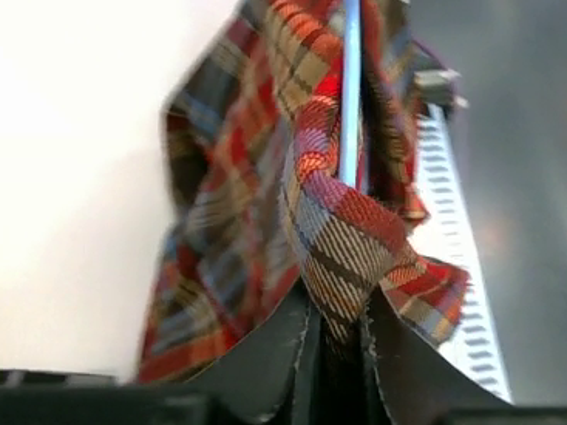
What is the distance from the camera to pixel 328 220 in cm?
10.6

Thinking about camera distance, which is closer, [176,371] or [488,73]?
[176,371]

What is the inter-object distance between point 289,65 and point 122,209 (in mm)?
444

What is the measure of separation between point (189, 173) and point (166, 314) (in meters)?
0.128

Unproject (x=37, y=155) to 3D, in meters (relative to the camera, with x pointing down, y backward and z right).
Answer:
(-0.053, -0.581, -0.228)

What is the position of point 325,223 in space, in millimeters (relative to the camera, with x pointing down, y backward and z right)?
(2, -106, 7)

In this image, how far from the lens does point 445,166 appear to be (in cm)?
56.3

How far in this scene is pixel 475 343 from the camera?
1.650 feet

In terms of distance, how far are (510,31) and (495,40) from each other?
2.1cm

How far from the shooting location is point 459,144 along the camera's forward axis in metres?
0.571

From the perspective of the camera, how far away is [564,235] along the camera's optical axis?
1.747ft

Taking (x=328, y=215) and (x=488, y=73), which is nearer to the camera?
(x=328, y=215)

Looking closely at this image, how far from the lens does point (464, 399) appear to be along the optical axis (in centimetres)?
7.4

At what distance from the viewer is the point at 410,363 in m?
0.087

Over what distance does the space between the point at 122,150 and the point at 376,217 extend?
0.505 meters

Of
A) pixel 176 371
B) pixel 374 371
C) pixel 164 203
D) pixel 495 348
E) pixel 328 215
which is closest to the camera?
pixel 374 371

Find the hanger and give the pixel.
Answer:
(348, 37)

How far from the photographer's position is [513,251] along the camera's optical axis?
53.0 centimetres
